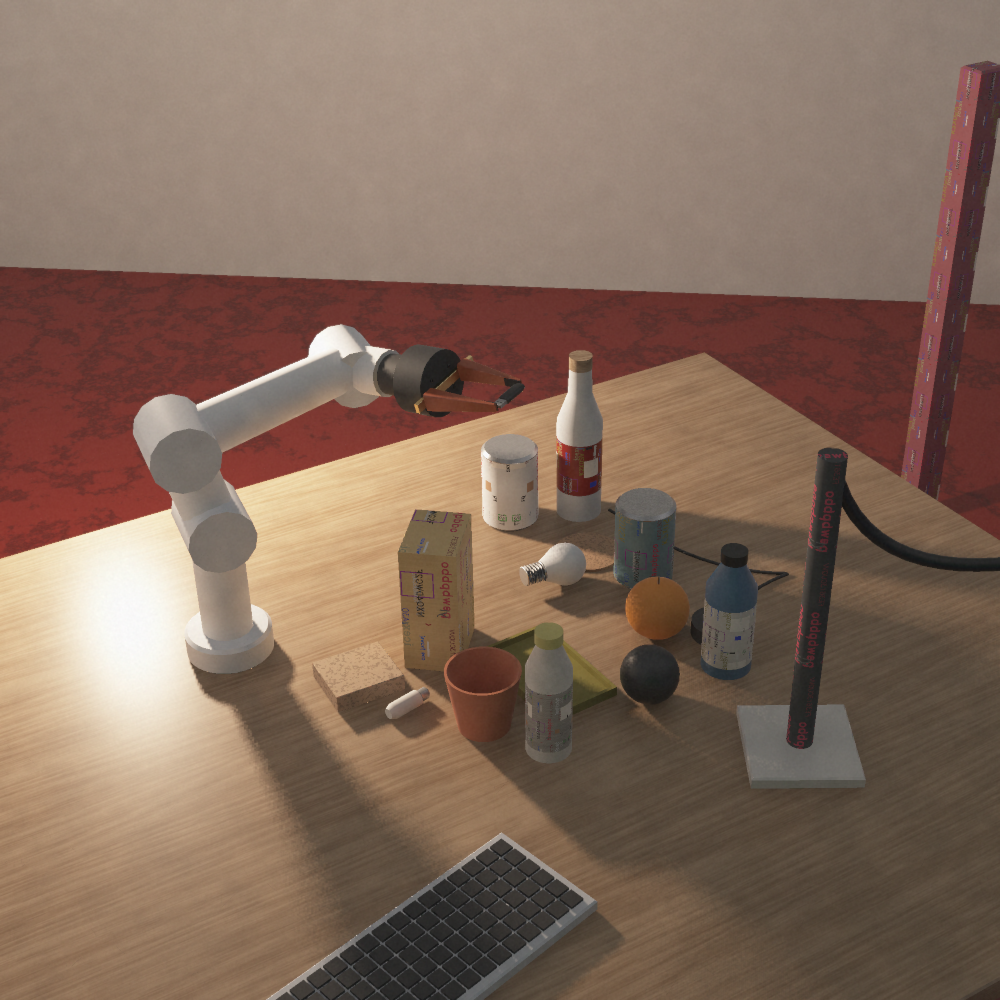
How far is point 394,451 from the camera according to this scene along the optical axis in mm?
2184

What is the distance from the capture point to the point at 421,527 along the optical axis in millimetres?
1714

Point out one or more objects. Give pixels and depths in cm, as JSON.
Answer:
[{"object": "cup", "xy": [483, 678], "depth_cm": 168.2}, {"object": "ball", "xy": [649, 674], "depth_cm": 165.9}]

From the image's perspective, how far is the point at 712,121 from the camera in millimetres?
3836

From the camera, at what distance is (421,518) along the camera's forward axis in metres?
1.73

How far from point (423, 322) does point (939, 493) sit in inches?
56.14

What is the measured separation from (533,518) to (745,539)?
0.28 m

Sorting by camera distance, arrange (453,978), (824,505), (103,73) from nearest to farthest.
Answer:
(453,978), (824,505), (103,73)

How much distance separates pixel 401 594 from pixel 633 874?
418 millimetres

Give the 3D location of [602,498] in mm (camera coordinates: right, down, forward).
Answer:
(139, -2, 2068)

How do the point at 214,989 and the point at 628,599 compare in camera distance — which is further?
the point at 628,599

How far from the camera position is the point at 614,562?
74.56 inches

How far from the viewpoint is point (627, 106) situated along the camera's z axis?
12.610 feet

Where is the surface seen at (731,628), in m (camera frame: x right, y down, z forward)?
(0.258, 0.143, 1.694)

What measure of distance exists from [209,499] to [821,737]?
707mm

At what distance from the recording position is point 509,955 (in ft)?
4.52

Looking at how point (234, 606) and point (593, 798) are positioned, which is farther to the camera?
point (234, 606)

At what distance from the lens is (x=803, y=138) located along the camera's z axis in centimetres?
383.0
